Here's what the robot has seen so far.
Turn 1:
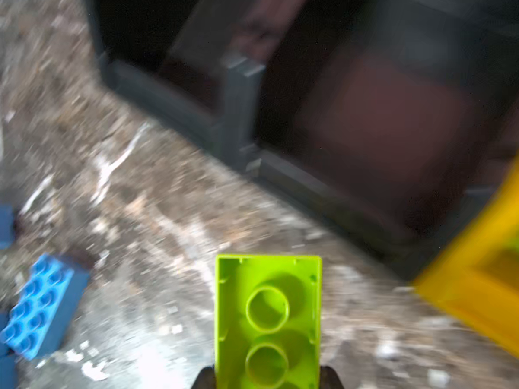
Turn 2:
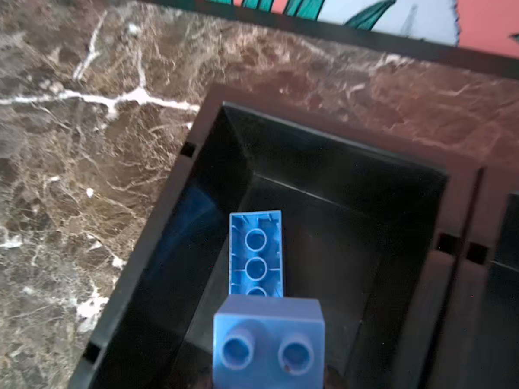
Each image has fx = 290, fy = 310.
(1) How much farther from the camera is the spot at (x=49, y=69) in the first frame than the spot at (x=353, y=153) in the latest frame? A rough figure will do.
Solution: 15 centimeters
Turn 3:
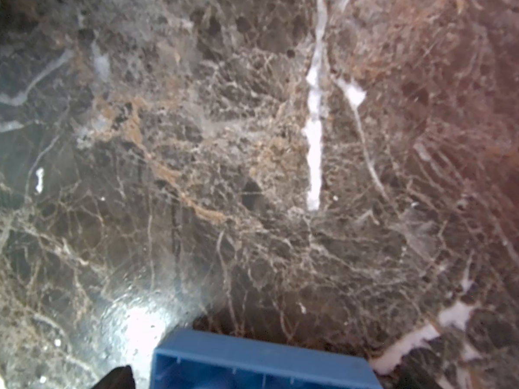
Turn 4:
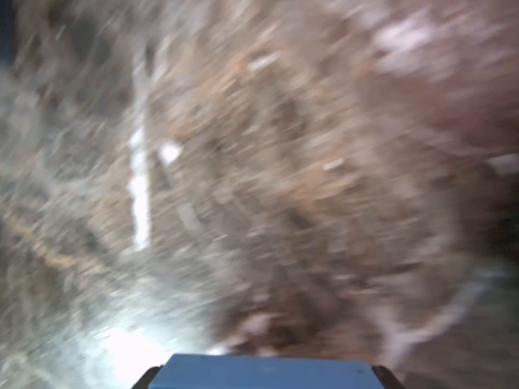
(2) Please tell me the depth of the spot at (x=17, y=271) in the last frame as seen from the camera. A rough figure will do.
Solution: around 13 centimeters
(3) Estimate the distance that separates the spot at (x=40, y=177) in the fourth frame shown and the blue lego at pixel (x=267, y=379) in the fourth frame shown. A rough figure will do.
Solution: around 13 centimeters
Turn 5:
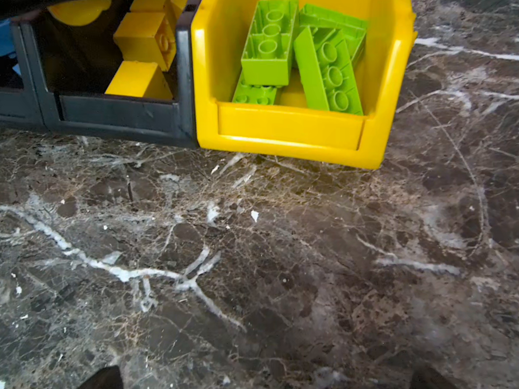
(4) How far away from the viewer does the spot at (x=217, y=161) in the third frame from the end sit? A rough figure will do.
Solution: around 11 centimeters
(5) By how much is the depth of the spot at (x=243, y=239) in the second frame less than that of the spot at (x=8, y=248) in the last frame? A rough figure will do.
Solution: 4 centimeters
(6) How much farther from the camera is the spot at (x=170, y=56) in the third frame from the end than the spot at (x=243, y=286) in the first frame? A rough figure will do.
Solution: 3 centimeters
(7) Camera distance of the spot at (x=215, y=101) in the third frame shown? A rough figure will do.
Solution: around 11 centimeters
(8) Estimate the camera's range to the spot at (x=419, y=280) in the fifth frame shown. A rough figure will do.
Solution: around 17 centimeters
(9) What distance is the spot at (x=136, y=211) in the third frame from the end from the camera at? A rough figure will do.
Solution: around 11 centimeters
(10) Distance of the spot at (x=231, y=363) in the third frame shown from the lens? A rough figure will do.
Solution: around 8 centimeters
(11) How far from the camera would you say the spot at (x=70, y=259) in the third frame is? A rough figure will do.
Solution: around 11 centimeters
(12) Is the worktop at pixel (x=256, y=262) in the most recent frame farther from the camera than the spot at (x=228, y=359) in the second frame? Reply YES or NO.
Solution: YES
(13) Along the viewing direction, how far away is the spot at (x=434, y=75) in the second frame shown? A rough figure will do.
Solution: around 21 centimeters
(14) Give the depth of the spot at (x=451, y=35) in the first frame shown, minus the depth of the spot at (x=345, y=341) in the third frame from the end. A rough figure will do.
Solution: 10 centimeters
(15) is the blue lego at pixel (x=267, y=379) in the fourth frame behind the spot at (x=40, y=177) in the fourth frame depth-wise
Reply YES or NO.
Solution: NO
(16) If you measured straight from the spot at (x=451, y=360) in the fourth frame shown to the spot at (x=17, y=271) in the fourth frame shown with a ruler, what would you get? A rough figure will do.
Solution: around 19 centimeters
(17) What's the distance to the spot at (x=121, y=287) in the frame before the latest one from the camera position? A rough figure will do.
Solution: around 13 centimeters
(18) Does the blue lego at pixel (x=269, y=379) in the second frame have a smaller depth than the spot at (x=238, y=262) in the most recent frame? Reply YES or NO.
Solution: YES
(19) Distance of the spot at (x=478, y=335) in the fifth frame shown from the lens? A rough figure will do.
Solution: around 15 centimeters
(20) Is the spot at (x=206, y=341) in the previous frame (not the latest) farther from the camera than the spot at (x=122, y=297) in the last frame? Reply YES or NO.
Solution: NO
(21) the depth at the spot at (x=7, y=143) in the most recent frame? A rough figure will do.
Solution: around 27 centimeters
